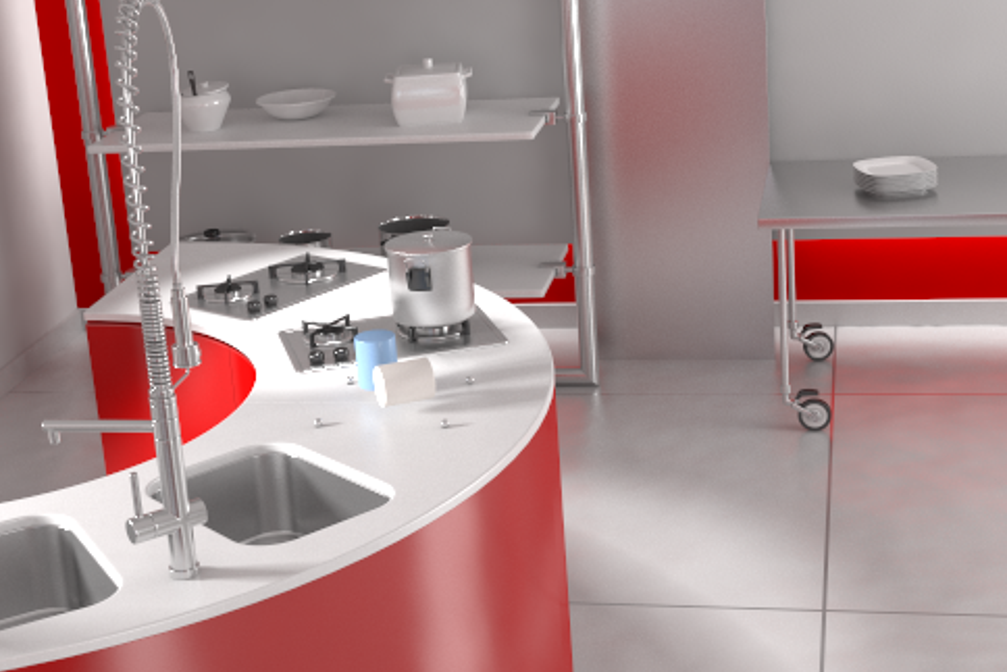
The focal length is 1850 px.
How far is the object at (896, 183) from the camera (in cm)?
558.4
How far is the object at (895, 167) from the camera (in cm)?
557.5
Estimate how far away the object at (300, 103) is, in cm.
619.1
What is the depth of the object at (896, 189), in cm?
559.0
